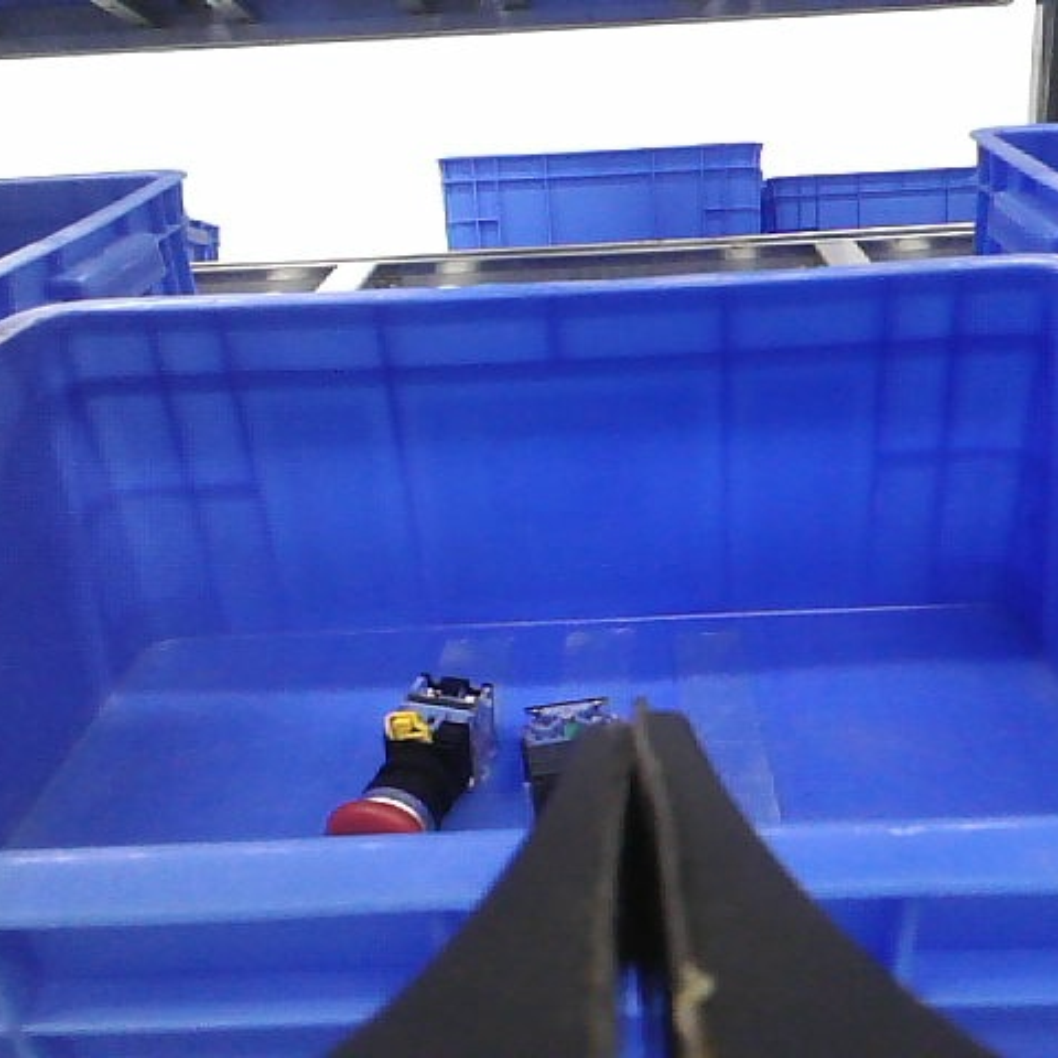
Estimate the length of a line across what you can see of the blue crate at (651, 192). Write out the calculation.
True span ≈ 40.0 cm
Edge pixels: (445, 205), (758, 188)
Span in pixels = √((758 − 445)² + (205 − 188)²) = 313 px
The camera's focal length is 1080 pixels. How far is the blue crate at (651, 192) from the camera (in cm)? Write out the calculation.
Distance = focal length × true span / span in pixels = 1080 × 40.0 / 313 = 138.0 cm
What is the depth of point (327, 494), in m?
0.465
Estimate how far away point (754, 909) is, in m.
0.077
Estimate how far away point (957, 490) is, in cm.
46.5
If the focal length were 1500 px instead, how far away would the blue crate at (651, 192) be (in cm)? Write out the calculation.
Distance = focal length × true span / span in pixels = 1500 × 40.0 / 313 = 191.7 cm
